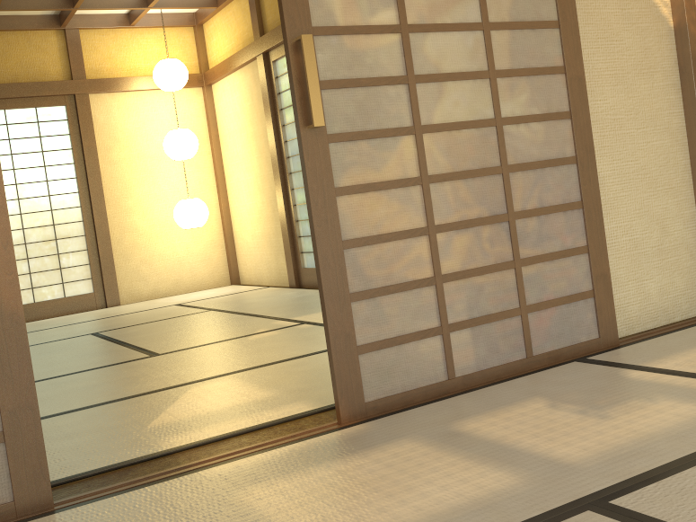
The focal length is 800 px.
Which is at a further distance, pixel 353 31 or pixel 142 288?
pixel 142 288

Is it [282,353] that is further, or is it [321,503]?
[282,353]

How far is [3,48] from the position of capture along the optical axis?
25.2 ft

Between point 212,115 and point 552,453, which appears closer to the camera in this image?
point 552,453

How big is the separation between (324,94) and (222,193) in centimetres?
623

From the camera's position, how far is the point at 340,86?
8.80 feet

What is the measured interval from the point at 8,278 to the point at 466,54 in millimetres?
1790

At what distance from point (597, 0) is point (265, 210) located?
497cm

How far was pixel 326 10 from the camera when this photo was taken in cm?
266

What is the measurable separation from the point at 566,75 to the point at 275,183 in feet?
15.3

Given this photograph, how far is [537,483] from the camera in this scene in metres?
1.94

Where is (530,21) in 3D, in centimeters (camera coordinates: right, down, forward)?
(71, -93, 312)

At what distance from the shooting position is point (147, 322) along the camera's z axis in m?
6.35

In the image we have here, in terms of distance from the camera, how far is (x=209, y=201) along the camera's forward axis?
8764 mm

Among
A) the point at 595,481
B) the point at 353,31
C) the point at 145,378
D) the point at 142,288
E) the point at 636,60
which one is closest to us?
the point at 595,481

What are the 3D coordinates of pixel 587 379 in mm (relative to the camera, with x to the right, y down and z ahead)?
(831, 411, 2831)

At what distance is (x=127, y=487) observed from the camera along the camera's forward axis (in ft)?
7.54

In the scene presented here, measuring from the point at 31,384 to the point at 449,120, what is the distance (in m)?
1.68

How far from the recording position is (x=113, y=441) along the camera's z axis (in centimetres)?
282

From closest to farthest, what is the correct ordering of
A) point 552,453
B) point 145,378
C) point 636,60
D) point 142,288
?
point 552,453
point 636,60
point 145,378
point 142,288

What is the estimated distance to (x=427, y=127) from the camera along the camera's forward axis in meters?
2.86

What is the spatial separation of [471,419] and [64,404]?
6.46 feet

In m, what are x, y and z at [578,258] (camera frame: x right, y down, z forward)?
(0.92, -0.01, 3.23)
